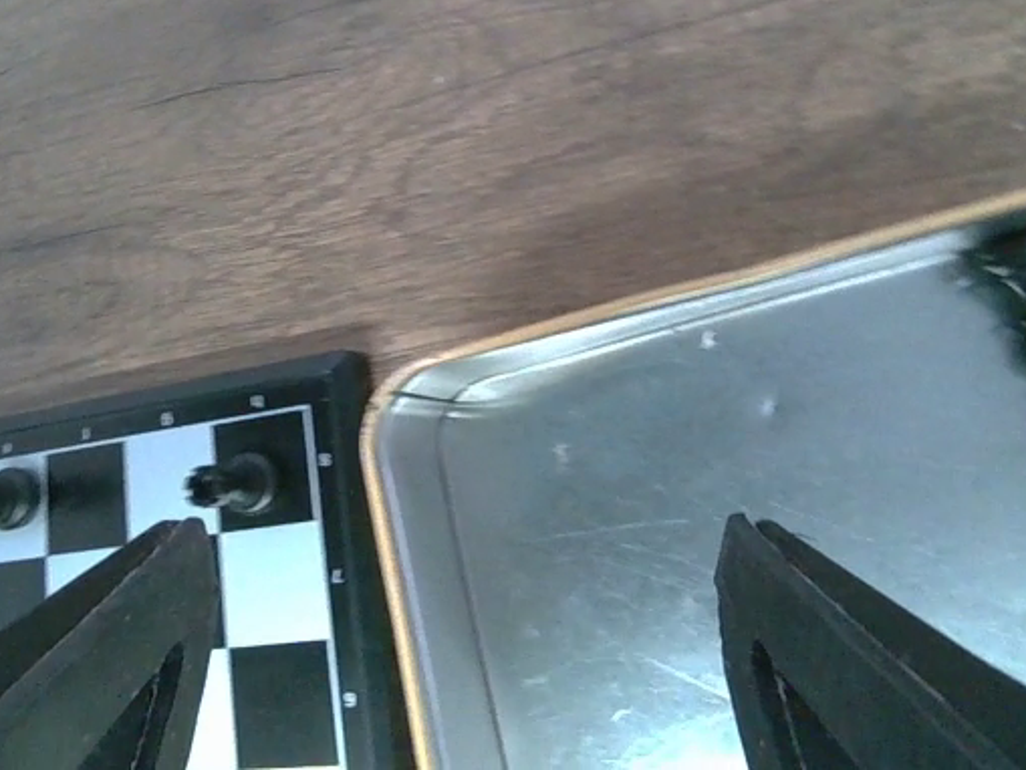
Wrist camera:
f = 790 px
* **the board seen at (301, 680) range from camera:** 21 centimeters
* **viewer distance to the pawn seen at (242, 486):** 22 centimeters
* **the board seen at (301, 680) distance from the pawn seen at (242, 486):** 5 centimeters
